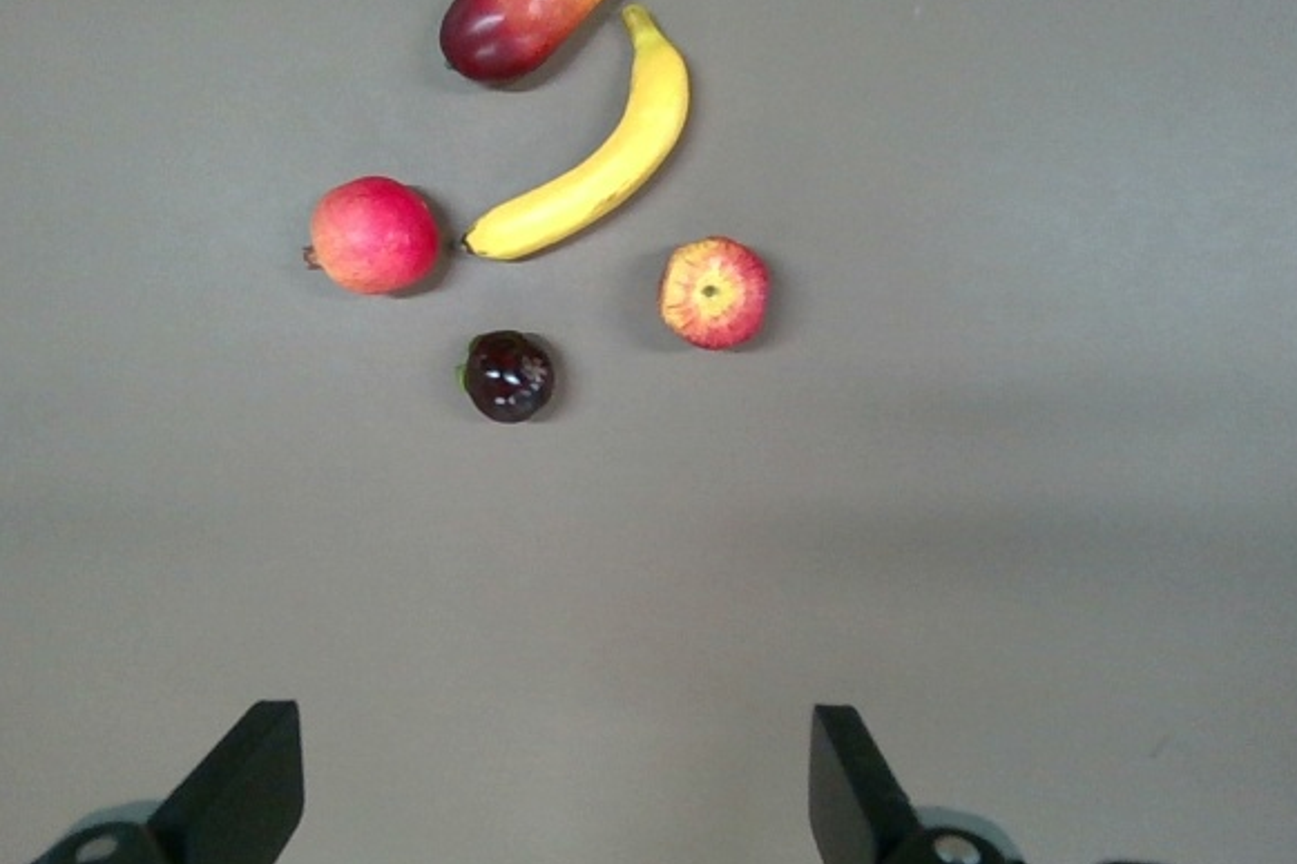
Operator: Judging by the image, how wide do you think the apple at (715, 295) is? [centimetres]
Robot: 6.7 cm
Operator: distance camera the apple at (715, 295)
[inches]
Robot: 20.7 in
